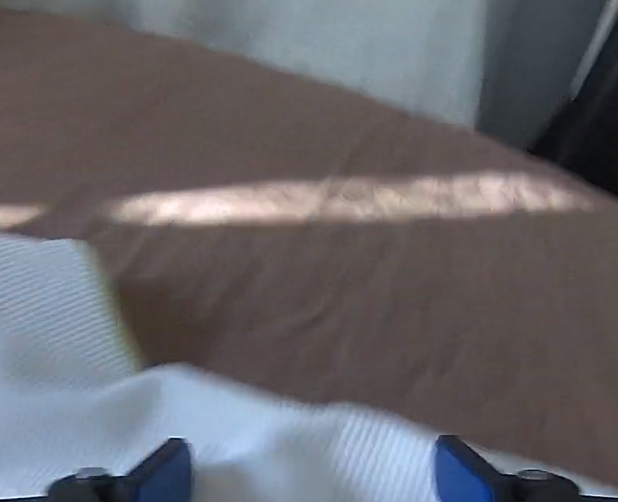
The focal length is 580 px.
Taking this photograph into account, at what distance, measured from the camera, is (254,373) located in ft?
0.896

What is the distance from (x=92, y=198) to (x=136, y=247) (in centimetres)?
5.8

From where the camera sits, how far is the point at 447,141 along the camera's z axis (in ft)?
1.749

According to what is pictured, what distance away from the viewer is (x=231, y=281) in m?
0.320

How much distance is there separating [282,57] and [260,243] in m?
0.482

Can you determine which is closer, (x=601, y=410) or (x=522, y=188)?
(x=601, y=410)

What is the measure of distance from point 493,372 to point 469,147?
0.922ft

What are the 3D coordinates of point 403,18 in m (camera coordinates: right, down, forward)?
(0.119, -0.299, 0.707)

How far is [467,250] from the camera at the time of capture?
398mm

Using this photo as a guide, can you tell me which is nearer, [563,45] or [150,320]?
[150,320]

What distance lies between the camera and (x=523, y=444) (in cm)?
27.7

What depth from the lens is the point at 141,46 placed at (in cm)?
57.4

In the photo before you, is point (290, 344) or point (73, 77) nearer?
point (290, 344)

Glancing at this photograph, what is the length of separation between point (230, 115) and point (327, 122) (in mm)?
85

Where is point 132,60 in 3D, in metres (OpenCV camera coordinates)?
(-0.171, -0.190, 0.541)

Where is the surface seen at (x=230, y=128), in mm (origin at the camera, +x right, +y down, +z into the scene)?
(-63, -98, 463)

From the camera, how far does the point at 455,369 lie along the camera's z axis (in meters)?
0.306

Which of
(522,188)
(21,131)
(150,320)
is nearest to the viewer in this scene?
(150,320)

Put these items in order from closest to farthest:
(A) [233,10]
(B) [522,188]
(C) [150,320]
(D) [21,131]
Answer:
(C) [150,320] < (D) [21,131] < (B) [522,188] < (A) [233,10]

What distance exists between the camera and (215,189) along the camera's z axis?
38.6 cm

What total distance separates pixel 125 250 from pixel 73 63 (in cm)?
29.3

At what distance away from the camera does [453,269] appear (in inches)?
14.82

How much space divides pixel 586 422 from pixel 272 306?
0.189 metres
